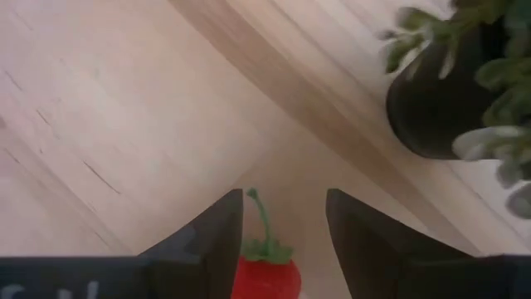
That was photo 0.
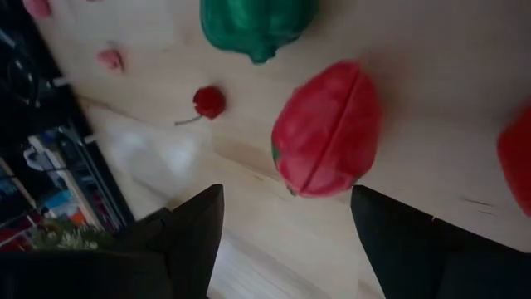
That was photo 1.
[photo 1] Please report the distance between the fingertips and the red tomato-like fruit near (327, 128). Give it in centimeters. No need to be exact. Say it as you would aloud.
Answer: three centimetres
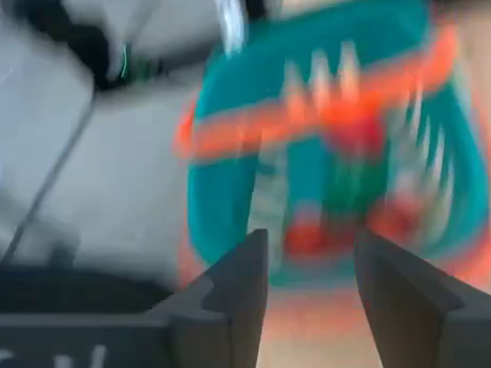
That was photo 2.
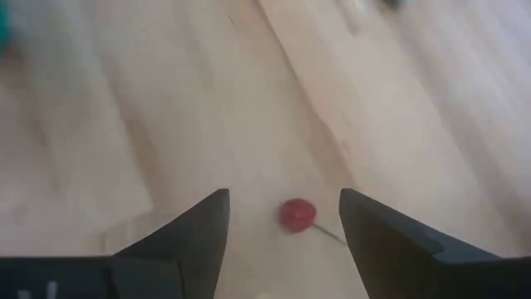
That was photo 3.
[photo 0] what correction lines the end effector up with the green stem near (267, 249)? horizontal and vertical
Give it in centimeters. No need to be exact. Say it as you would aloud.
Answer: left: one centimetre and down: five centimetres
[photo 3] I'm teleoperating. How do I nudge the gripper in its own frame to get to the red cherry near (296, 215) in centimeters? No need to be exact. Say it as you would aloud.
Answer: right: one centimetre, down: five centimetres and forward: six centimetres
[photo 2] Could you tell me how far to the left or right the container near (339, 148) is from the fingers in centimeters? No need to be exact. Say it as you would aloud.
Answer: right: three centimetres
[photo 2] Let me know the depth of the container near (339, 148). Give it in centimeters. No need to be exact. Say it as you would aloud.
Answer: twenty-six centimetres
